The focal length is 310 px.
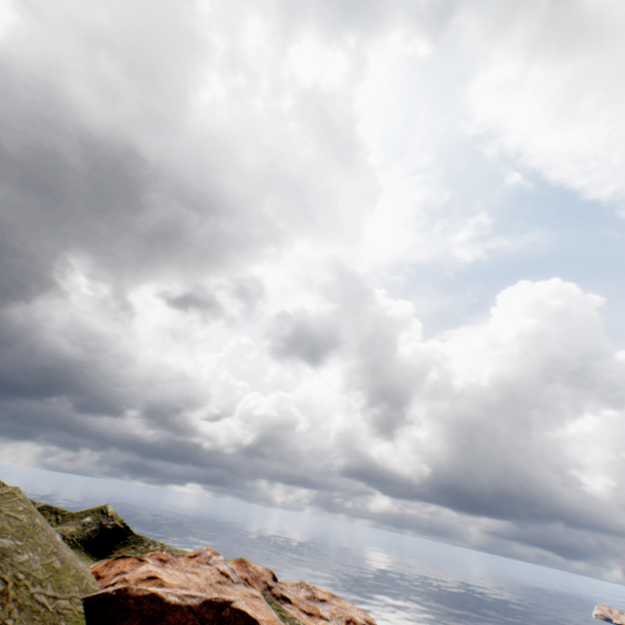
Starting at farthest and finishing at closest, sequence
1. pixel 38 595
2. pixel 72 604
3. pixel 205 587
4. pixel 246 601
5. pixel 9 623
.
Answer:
pixel 246 601 → pixel 205 587 → pixel 72 604 → pixel 38 595 → pixel 9 623

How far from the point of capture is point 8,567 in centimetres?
1759

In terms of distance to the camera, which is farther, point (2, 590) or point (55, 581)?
point (55, 581)

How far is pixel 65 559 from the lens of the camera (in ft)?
70.5

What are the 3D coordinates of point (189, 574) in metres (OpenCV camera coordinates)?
(-10.84, 23.19, 27.64)

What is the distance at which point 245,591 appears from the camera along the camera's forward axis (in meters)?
30.6

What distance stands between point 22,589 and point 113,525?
2417cm

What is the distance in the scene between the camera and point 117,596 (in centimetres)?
2058

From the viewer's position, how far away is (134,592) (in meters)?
20.8

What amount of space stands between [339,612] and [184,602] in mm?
28019

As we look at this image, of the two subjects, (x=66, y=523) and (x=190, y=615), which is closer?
(x=190, y=615)

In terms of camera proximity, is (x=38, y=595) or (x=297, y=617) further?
(x=297, y=617)

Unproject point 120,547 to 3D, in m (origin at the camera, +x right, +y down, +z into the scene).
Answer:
(-21.88, 26.77, 35.62)

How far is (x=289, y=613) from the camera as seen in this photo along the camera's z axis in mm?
33781

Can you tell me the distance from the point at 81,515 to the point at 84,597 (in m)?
23.4

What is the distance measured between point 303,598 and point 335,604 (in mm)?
5733

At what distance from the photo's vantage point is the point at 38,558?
1962 cm

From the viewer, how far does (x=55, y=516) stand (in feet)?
126

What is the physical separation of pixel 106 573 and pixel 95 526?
16175 millimetres

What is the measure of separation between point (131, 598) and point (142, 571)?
384 centimetres

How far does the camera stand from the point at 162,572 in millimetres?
25000

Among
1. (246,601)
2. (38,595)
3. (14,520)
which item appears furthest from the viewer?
(246,601)

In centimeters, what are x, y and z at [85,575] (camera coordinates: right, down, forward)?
(-1592, 1845, 2191)
